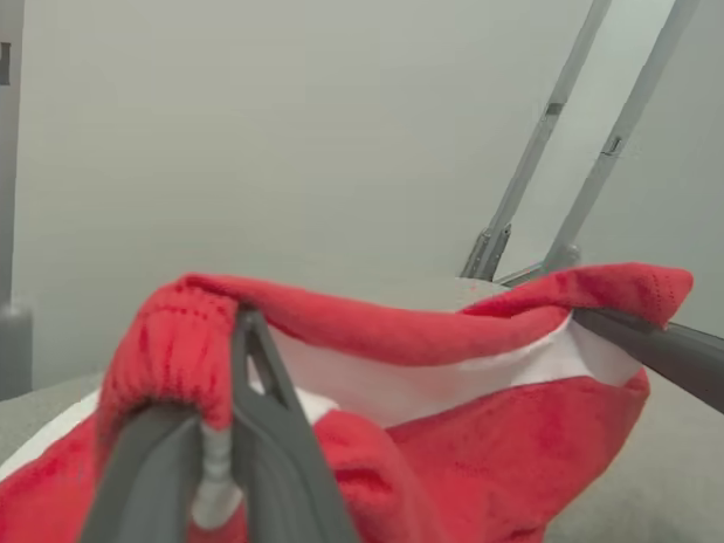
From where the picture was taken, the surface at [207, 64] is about 560 mm away.
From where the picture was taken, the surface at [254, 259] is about 764 mm away.
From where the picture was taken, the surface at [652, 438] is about 458 mm away.
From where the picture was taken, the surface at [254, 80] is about 615 mm away.
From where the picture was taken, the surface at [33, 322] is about 557 mm away.
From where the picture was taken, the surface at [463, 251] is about 1188 mm away.
